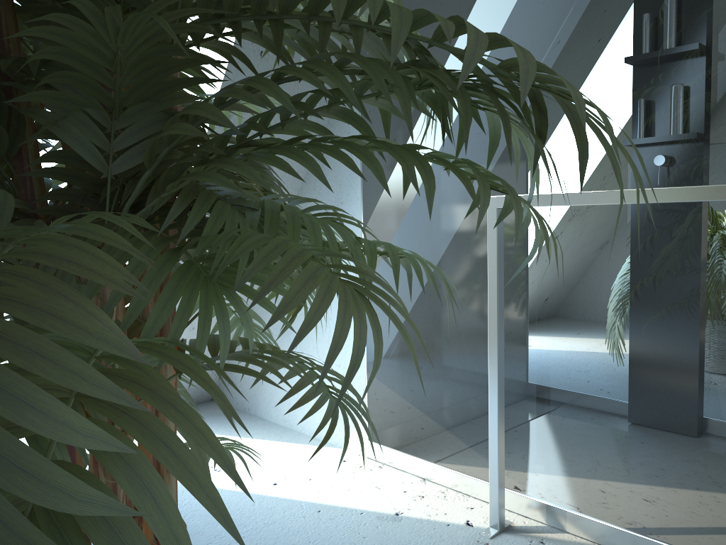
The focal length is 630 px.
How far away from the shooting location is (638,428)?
1460 millimetres

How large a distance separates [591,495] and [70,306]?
5.07ft

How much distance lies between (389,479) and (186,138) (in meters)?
1.60

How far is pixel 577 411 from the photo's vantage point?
61.7 inches

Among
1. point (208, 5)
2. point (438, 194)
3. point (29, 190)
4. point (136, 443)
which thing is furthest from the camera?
point (136, 443)

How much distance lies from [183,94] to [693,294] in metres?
1.18

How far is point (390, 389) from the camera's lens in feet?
6.70

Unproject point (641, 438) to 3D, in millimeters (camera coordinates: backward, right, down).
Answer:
(-1456, 646, 385)

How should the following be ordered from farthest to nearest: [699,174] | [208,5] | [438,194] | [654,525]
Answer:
1. [438,194]
2. [654,525]
3. [699,174]
4. [208,5]

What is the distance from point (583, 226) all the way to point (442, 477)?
2.88ft

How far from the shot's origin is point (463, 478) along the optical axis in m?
1.84

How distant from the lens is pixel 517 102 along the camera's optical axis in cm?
52

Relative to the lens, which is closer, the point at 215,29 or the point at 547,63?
the point at 215,29

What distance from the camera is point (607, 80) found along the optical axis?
1.45m

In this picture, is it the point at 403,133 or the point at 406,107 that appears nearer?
the point at 406,107

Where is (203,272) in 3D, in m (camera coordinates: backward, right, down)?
(-0.52, -0.13, 0.00)

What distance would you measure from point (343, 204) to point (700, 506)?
1.33 m

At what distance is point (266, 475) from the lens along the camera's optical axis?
2.02 metres

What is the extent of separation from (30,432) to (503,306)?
4.57ft

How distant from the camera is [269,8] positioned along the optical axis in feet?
2.26

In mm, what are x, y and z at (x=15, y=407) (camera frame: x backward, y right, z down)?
(-230, -127, 49)

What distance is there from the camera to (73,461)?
64 cm

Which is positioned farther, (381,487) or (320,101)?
(320,101)
